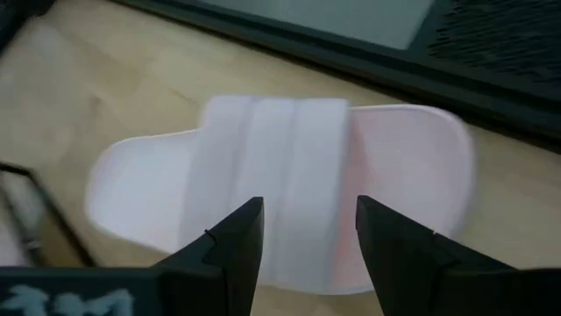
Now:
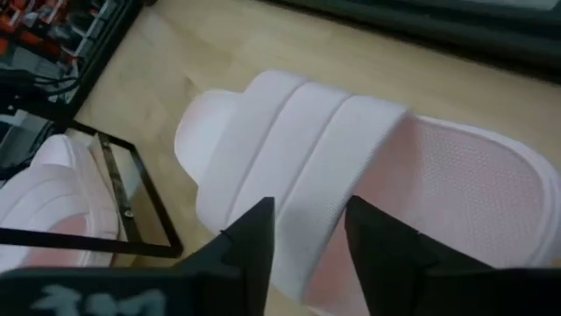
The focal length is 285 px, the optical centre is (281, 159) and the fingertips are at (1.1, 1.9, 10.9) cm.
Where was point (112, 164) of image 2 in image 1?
[6, 196]
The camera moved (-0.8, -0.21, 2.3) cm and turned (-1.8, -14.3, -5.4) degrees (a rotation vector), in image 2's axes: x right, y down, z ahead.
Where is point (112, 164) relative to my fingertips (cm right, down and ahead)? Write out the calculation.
Match in image 1: (6, 196)
Lens distortion: small
Without the rotation = (6, 196) rotated by (1.8, 14.3, 5.4) degrees = (118, 163)
Disparity in x = 118 - 112 = 6 px, too small to triangulate
Depth ≈ 29.2 cm
Right of the camera ≈ -17.5 cm
Down from the camera ≈ 0.5 cm
Offset = (right, down, depth) - fingertips = (-17.5, 0.5, 29.2) - (1.1, 1.9, 10.9) = (-18.6, -1.4, 18.3) cm
Between the fingers? no
